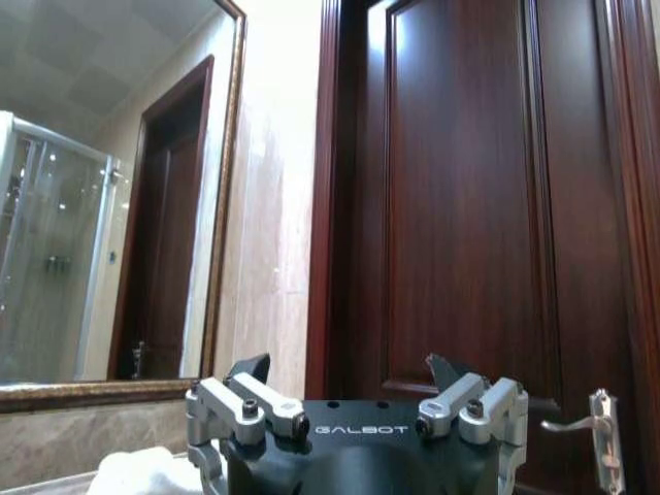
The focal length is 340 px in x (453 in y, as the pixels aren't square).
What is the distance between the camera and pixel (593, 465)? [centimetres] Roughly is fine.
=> ~66 centimetres
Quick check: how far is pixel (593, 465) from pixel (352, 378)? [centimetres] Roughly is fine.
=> ~56 centimetres
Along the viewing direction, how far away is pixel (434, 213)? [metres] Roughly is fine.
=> ~0.93 metres
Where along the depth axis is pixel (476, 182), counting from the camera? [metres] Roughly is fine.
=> ~0.88 metres
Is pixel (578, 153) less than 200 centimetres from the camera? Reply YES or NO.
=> YES
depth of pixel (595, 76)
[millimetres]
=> ~762 millimetres
